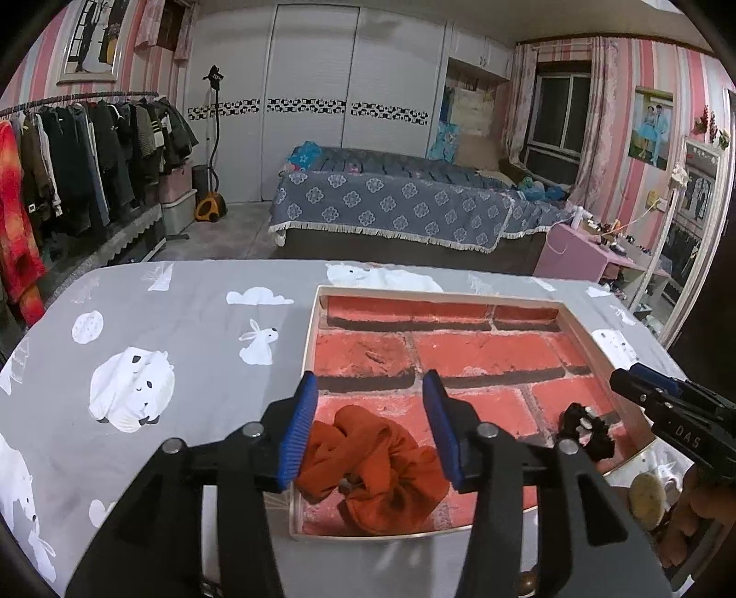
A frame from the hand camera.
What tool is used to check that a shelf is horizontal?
A spirit level

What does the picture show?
A gripper reaches over a brick-patterned tray holding an orange scrunchie and a small black item, on a table in a bedroom with pink striped walls.

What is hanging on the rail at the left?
Clothes

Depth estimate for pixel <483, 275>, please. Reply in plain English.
43.7 centimetres from the camera.

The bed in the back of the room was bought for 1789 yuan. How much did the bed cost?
1789 yuan

